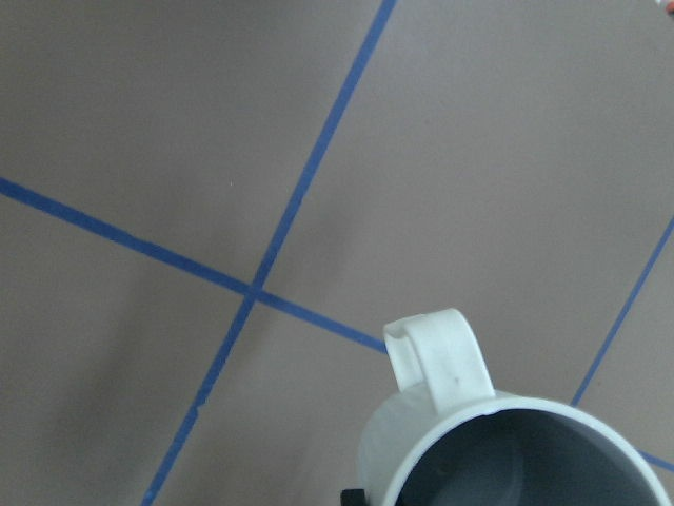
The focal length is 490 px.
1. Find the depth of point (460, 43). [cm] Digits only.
40.3
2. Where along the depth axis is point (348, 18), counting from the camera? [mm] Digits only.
367
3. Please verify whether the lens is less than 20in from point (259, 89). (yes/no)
yes
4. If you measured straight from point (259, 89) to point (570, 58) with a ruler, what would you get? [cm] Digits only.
28.6
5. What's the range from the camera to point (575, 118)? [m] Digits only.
0.461
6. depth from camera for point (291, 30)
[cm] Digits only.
35.5
